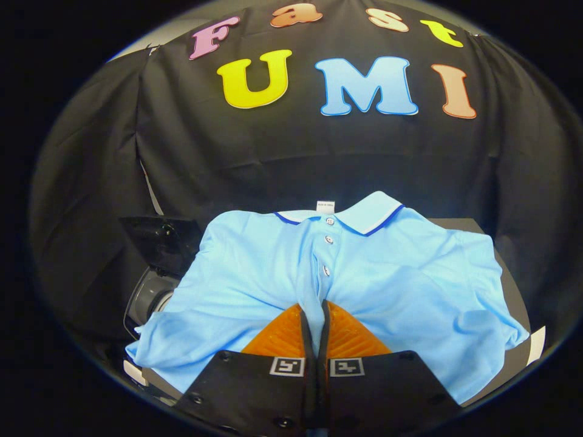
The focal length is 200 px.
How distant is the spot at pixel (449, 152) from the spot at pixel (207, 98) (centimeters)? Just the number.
105.1
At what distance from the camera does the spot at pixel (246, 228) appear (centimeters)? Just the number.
26.0
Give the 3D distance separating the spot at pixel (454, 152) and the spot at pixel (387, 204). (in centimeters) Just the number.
65.2
